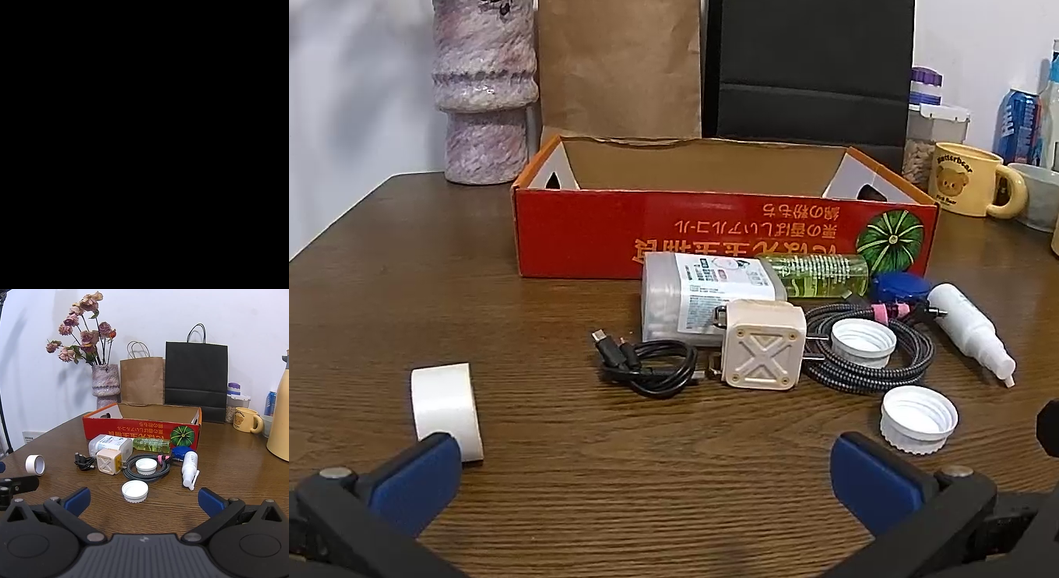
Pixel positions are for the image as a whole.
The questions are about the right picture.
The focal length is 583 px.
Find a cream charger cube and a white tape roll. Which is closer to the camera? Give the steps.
Cream charger cube: pixel (761, 357), depth ≈ 30.4 cm
White tape roll: pixel (446, 412), depth ≈ 22.7 cm
Comparison: 22.7 < 30.4
Closer: white tape roll
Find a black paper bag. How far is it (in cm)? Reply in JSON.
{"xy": [810, 44], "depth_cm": 64.3}
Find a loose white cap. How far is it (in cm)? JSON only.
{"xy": [917, 418], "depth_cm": 26.3}
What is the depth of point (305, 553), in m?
0.079
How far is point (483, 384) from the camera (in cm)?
31.3
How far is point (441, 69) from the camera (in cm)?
62.5
